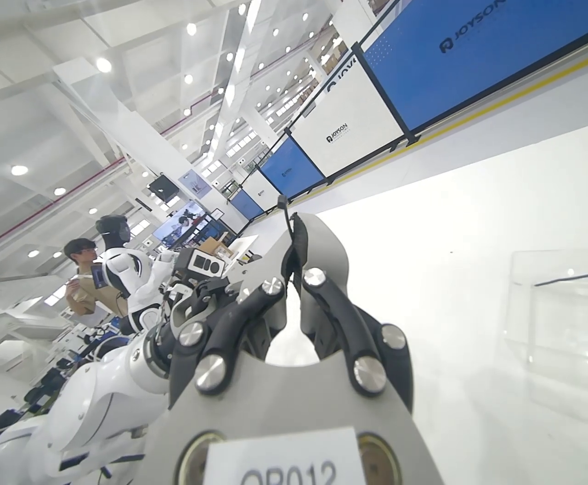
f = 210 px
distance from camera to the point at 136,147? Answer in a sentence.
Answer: I'd estimate 3.50 m.
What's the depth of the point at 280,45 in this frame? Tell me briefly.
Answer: About 5.35 m.
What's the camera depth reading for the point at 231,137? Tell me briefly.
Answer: Depth: 5.99 m.
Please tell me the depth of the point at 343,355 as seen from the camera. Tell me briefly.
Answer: Around 0.06 m.
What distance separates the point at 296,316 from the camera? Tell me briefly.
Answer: Somewhere near 0.44 m.
